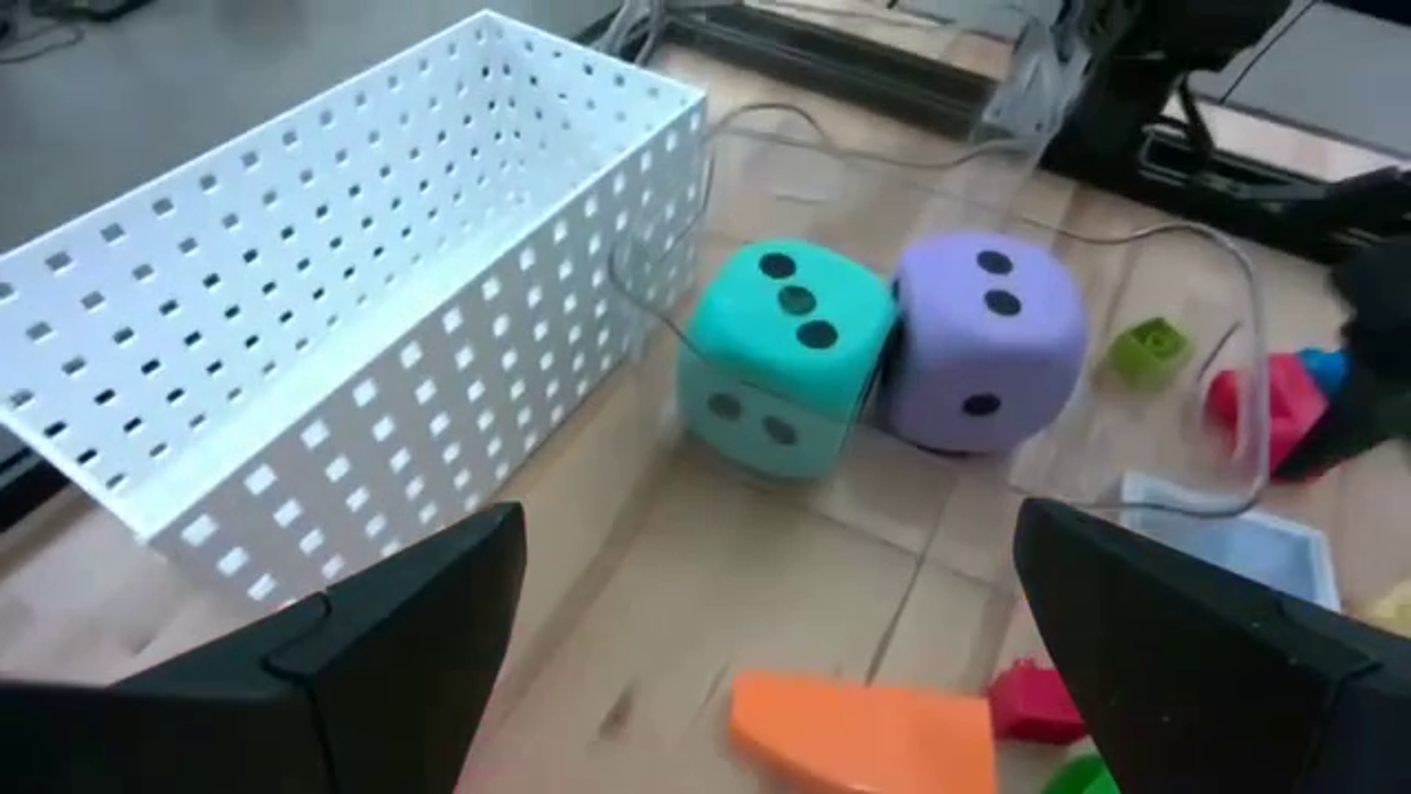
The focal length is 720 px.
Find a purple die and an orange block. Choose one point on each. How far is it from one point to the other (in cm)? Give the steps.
Purple die: at (986, 365), depth ≈ 31.4 cm
Orange block: at (878, 739), depth ≈ 25.3 cm
Difference in the image plane ≈ 15.0 cm
Depth difference = 31.4 - 25.3 = 6.1 cm
Total distance = √(difference in the image plane² + depth difference²) = √(15.0² + 6.1²) = 16.2 cm
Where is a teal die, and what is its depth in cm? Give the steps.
Location: (796, 312)
Edges: (734, 459), (823, 247)
Size in pixels = √((823 - 734)² + (459 - 247)²) = 230 px
Physical size ≈ 10.7 cm
Depth = focal length × physical size / size in pixels = 720 × 10.7 / 230 = 33.5 cm
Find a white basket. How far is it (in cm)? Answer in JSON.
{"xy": [311, 331], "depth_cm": 37.1}
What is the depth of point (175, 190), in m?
0.288
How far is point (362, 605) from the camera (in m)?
0.071
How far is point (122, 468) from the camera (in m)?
0.308
